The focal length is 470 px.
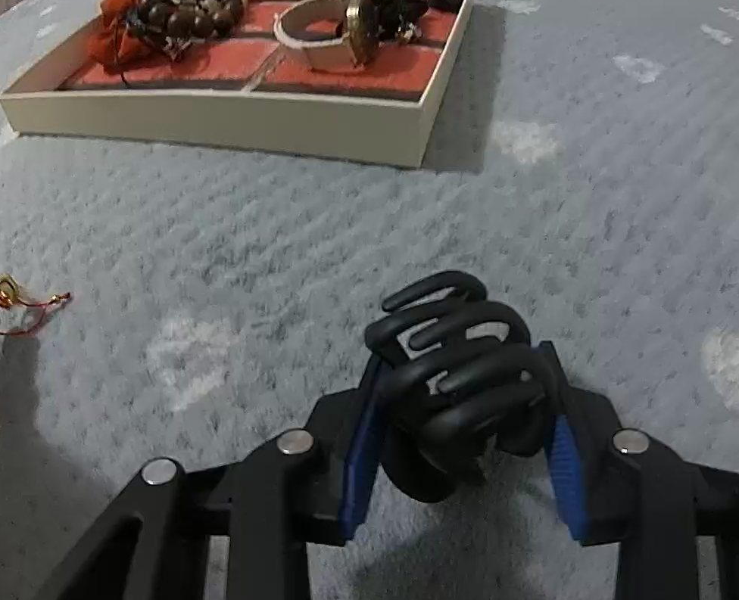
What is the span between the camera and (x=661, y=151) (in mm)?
198

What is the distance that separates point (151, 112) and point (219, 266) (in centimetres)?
11.0

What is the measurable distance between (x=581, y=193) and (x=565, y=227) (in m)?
0.024

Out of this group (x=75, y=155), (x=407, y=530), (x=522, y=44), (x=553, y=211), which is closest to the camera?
(x=407, y=530)

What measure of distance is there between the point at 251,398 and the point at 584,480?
110mm

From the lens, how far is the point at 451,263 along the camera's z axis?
17.3 centimetres

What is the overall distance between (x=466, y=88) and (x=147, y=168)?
18.5 cm

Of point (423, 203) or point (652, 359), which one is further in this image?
point (423, 203)

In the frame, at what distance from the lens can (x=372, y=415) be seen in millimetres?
91

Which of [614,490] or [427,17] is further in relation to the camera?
[427,17]

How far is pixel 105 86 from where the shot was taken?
0.288 metres

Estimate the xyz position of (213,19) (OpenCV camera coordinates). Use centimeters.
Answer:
(-13.3, -21.0, 30.5)

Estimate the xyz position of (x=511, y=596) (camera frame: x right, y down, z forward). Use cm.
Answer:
(3.3, 8.2, 10.4)

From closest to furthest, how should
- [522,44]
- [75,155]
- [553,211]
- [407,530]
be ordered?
1. [407,530]
2. [553,211]
3. [75,155]
4. [522,44]

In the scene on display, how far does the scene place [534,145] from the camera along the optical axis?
20.9 centimetres

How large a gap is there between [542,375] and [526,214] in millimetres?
111

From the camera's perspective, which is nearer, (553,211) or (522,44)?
(553,211)

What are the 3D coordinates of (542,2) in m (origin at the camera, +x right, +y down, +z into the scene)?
(0.146, -0.263, 0.332)

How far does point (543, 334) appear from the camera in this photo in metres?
0.151

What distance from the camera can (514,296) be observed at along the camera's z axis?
161 mm

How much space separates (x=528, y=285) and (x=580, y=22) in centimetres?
28.3

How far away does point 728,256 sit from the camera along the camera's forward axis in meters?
0.156

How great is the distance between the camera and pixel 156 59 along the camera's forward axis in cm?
30.4
